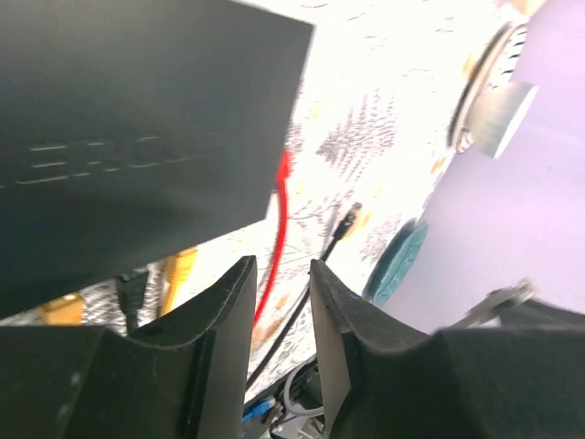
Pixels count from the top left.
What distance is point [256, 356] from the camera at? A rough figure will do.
37 centimeters
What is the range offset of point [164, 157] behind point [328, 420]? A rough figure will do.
4 centimeters
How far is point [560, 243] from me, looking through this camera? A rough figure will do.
63 centimeters
